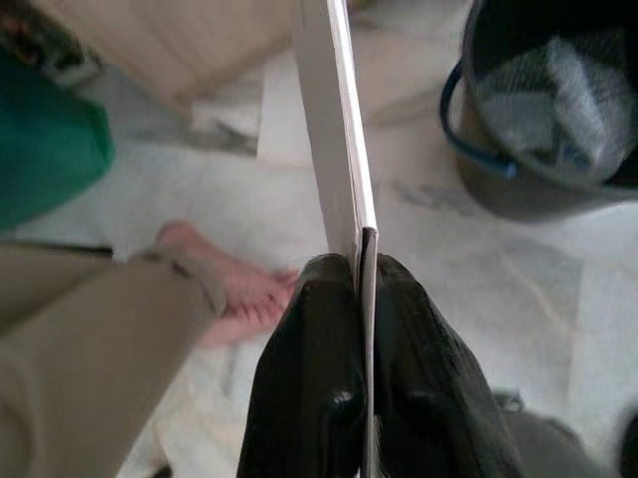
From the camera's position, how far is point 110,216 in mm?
844

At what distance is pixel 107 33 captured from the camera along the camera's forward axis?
1.726ft

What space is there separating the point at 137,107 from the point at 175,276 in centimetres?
60.2

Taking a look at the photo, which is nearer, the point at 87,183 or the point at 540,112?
the point at 540,112

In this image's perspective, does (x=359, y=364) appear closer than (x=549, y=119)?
Yes

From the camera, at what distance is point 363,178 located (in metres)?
0.08

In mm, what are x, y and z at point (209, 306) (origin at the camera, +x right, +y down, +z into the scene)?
(-117, 71, 426)

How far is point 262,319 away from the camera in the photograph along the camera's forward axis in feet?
2.00

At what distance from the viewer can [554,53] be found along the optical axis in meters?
0.49

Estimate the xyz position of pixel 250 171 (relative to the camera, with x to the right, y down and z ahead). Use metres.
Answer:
(-0.127, -0.120, 0.733)

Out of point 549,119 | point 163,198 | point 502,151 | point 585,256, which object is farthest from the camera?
point 163,198

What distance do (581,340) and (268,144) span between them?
58.4 centimetres

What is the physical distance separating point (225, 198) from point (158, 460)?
1.480 ft

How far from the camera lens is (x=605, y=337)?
0.58 metres

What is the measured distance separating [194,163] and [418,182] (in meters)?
0.42

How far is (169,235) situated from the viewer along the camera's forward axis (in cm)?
53.2

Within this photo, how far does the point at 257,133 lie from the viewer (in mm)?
742

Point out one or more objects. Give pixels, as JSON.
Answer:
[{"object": "flat white card", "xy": [333, 128]}]
